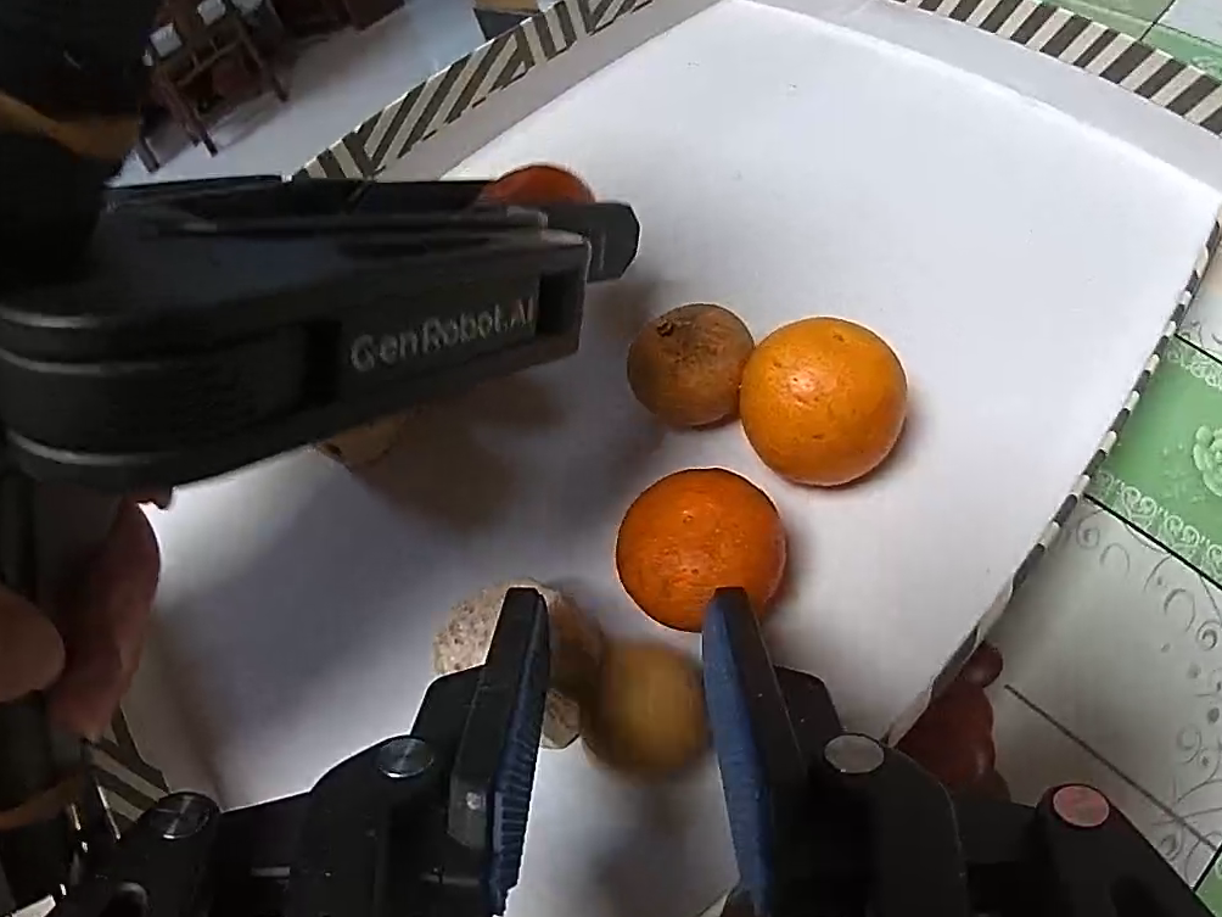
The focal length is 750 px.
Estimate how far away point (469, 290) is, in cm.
9.2
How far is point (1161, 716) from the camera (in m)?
0.106
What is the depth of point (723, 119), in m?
0.239
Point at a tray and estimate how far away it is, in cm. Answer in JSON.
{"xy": [926, 155], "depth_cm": 20.8}
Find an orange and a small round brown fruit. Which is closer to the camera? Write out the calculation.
Orange: at (704, 529), depth ≈ 12.9 cm
Small round brown fruit: at (683, 364), depth ≈ 15.5 cm
Depths: 12.9 < 15.5
Closer: orange
